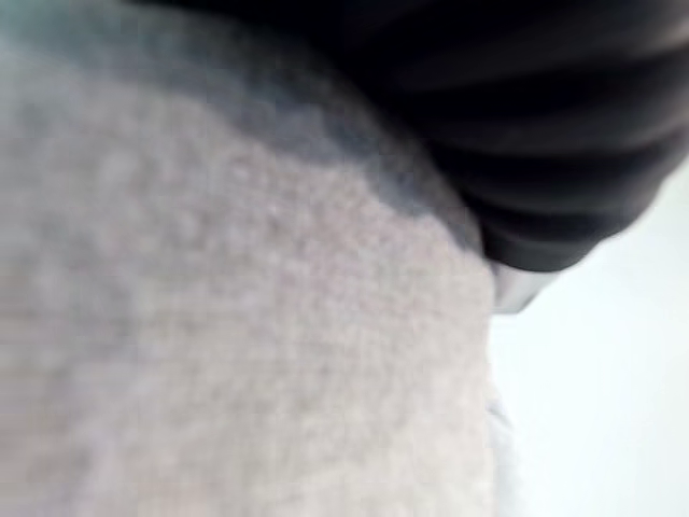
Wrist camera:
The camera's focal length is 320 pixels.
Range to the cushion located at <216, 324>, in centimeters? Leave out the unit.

4.4

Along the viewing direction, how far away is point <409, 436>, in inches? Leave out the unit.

3.0

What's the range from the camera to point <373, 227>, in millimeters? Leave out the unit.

72

